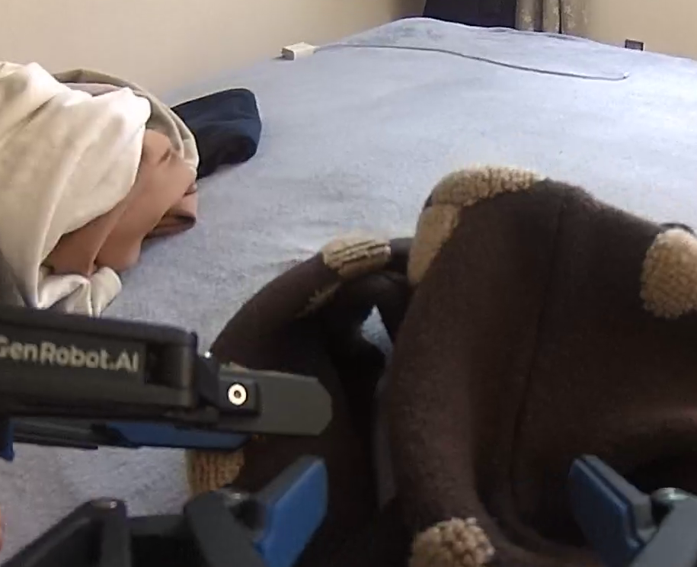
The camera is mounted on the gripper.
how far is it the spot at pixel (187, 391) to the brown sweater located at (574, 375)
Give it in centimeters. Roughly 14.8 cm
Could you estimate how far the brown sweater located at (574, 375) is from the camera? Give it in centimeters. Roughly 20.4 cm
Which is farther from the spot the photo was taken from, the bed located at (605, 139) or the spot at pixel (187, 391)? The bed located at (605, 139)
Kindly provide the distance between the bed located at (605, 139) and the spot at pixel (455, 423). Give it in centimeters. Roughly 58.1 cm
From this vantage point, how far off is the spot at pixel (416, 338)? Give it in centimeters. Roughly 20.8 cm
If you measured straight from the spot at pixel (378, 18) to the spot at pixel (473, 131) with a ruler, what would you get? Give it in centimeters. Roughly 198.5 cm
